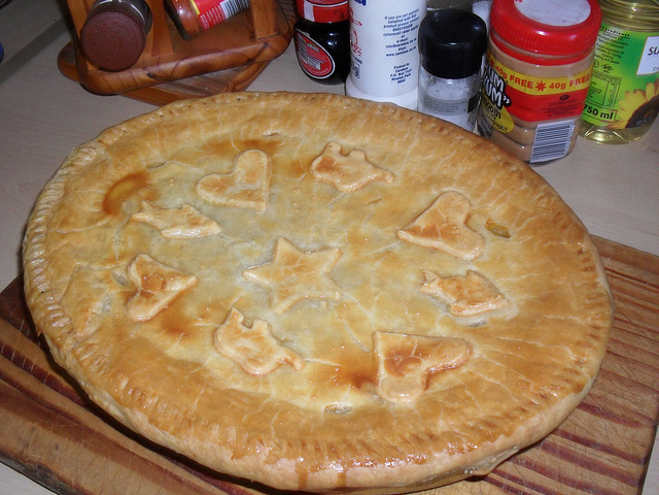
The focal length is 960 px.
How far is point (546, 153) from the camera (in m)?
0.720
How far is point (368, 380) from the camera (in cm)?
55.8
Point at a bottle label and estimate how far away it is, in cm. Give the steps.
Location: (530, 95)
Edge pixels: (483, 95), (585, 96)
Span in the image = √((585 − 483)² + (96 − 95)²) = 102 px
Actual span ≈ 7.2 cm
Depth = focal length × actual span ÷ span in the image = 960 × 7.2 ÷ 102 = 67.8 cm
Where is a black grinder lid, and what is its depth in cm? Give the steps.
Location: (452, 43)
Edge pixels: (449, 78), (455, 9)
Span in the image = √((455 − 449)² + (78 − 9)²) = 69 px
Actual span ≈ 4.9 cm
Depth = focal length × actual span ÷ span in the image = 960 × 4.9 ÷ 69 = 68.2 cm
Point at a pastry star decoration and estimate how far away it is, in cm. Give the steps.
Location: (296, 275)
Edge pixels: (245, 277), (331, 269)
Span in the image = √((331 − 245)² + (277 − 269)²) = 86 px
Actual span ≈ 5.3 cm
Depth = focal length × actual span ÷ span in the image = 960 × 5.3 ÷ 86 = 59.2 cm
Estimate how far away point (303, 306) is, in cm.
58.6
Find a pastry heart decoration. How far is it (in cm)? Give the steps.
Location: (240, 183)
Edge pixels: (201, 197), (271, 170)
Span in the image = √((271 − 201)² + (197 − 170)²) = 75 px
Actual span ≈ 5.0 cm
Depth = focal length × actual span ÷ span in the image = 960 × 5.0 ÷ 75 = 64.0 cm
